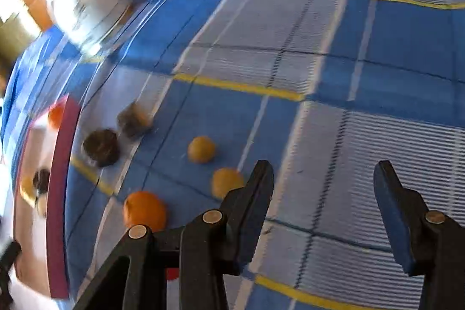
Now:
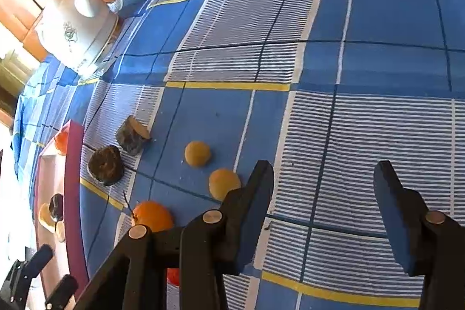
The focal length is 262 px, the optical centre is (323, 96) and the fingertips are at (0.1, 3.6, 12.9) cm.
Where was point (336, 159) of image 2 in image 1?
[342, 172]
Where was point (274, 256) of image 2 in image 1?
[270, 261]
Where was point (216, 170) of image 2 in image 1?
[220, 169]
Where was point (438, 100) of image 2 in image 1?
[443, 127]
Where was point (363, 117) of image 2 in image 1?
[372, 135]
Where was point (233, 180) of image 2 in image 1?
[235, 180]
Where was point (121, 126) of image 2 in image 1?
[122, 111]
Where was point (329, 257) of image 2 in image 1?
[326, 265]
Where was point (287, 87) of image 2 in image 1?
[300, 97]
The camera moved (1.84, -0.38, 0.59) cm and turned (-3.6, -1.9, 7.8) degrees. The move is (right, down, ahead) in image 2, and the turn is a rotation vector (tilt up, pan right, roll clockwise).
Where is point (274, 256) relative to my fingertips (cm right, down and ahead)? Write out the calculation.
Same point in image 1: (270, 261)
Lens distortion: too large to triangulate
Depth by eye ≈ 16.3 cm
Right of the camera ≈ -3.6 cm
Down from the camera ≈ 11.7 cm
Offset = (right, down, depth) - fingertips = (-3.6, 11.7, 16.3) - (0.1, 3.6, 12.9) = (-3.7, 8.1, 3.4) cm
Is that point where the fingertips would close? no
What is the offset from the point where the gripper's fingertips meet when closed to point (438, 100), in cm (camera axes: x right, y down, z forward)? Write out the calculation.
Same point in image 1: (443, 127)
Lens distortion: too large to triangulate
Depth by eye ≈ 19.2 cm
Right of the camera ≈ 9.0 cm
Down from the camera ≈ 0.3 cm
Offset = (right, down, depth) - fingertips = (9.0, 0.3, 19.2) - (0.1, 3.6, 12.9) = (8.9, -3.3, 6.3) cm
Is that point where the fingertips would close? no
